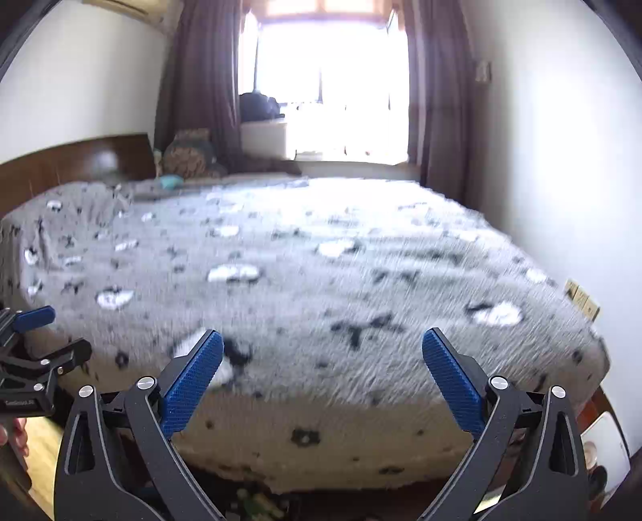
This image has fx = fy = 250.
- How far is the bed at pixel (x=321, y=280) to the spot at pixel (x=159, y=231)? Use mm.
- Around 580 mm
- I need the depth offset of the bed at pixel (x=321, y=280) relative to the spot at pixel (x=352, y=454), please. Use mm.
- Around 189 mm
- For the spot at pixel (x=296, y=366) and the spot at pixel (x=159, y=231), whose distance to the camera is larger?
- The spot at pixel (x=159, y=231)
- depth check: the spot at pixel (x=480, y=137) vs the spot at pixel (x=382, y=63), which is farther
- The spot at pixel (x=382, y=63)
